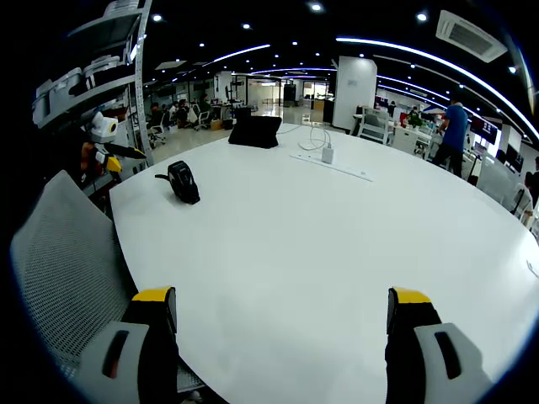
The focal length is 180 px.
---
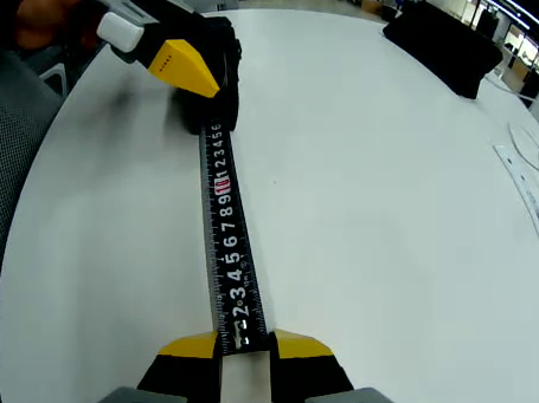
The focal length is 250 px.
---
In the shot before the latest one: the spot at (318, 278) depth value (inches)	9
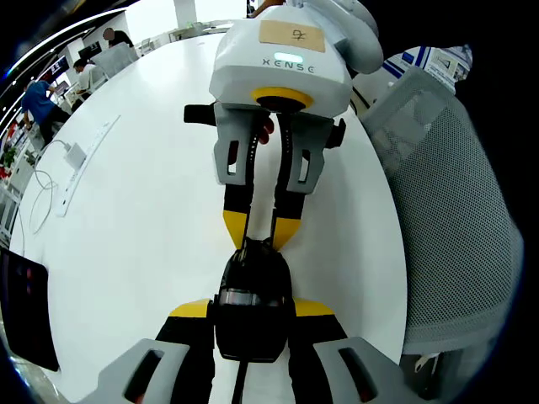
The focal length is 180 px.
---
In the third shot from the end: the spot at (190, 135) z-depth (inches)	161
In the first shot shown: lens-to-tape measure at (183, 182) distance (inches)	14
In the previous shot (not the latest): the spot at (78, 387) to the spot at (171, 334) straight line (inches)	3
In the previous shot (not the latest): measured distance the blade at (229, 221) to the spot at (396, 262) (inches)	4
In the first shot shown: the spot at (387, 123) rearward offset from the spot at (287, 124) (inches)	44
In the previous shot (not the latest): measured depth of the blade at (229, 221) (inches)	6
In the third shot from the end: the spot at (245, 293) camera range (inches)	8
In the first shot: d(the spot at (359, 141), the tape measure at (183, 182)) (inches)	36
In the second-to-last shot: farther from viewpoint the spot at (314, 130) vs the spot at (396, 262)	spot at (314, 130)
